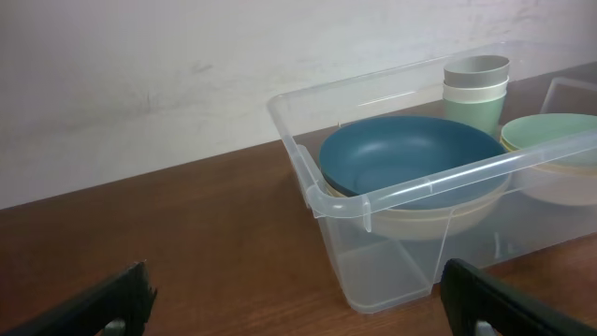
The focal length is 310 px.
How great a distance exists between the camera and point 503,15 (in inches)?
23.82

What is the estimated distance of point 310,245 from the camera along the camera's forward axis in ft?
1.144

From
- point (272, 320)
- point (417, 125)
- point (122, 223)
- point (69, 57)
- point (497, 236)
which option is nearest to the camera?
point (497, 236)

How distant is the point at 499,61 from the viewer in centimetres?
39.7

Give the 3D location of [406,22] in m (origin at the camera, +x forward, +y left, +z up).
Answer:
(0.577, -0.207, 0.277)

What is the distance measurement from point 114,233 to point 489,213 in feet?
1.549

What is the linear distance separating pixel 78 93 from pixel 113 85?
6.2 cm

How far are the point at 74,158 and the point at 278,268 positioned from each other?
490 millimetres

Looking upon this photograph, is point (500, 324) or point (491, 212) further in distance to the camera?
point (491, 212)

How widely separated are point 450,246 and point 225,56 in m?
0.475

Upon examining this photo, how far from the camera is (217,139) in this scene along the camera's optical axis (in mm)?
610

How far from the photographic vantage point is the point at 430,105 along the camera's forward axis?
46.0 cm

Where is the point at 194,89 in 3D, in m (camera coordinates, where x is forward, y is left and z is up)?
(0.560, 0.192, 0.145)

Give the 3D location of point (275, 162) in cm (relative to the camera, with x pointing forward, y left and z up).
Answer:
(54.6, 4.1, 1.0)

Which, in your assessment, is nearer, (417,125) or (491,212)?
(491,212)

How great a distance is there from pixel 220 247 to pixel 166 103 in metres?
0.324

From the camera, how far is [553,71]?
401 mm

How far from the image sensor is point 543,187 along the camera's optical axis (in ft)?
0.757

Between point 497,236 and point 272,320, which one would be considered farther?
point 272,320

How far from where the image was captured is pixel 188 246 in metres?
0.387

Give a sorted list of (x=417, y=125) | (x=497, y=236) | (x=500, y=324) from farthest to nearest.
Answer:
(x=417, y=125), (x=497, y=236), (x=500, y=324)

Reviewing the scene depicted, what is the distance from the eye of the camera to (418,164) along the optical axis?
0.401 m

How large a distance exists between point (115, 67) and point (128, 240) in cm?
30.2
